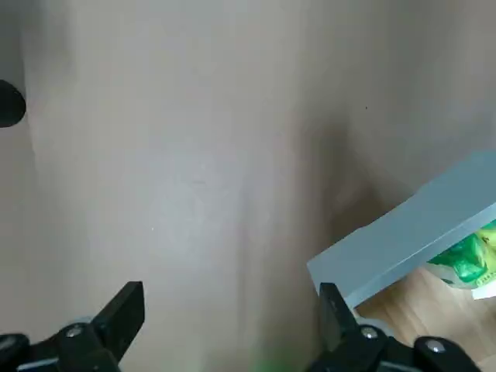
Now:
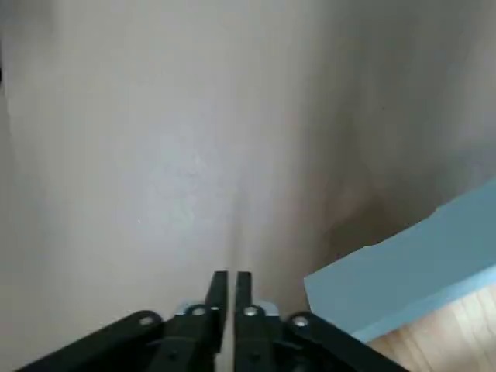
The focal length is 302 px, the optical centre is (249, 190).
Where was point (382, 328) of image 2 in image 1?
[376, 287]
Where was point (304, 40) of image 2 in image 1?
[288, 56]
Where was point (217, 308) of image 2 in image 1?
on the gripper
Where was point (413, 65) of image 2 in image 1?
[386, 69]
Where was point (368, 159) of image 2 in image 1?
[356, 155]
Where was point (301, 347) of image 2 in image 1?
on the gripper
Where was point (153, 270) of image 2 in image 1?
[167, 274]
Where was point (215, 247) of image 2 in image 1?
[224, 248]
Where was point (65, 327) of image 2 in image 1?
hidden
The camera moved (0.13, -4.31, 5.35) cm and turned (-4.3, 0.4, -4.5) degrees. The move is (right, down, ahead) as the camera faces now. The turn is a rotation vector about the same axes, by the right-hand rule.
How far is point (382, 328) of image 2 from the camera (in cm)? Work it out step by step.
In image 1: (376, 287)
Lens distortion: small
Without the rotation = (376, 287) rotated by (4.3, -0.4, 4.5) degrees = (364, 272)
Parallax in y = 272 - 328 = -56 px
Pixels from centre = 272 - 190 = 82 px
Depth = (focal length × move down - pixels from centre × move ahead) / parallax = (302 × (-4.31) - 82 × 5.35) / (-56) = (-1301.62 - 438.7) / (-56) = -1740.32 / (-56) = 31.1 cm
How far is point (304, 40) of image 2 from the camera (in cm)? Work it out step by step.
In image 1: (288, 56)
Lens distortion: small
Without the rotation = (288, 56) rotated by (4.3, -0.4, 4.5) degrees = (299, 32)
Parallax in y = 32 - 40 = -8 px, too small to triangulate
Depth by eye ≈ 49.7 cm
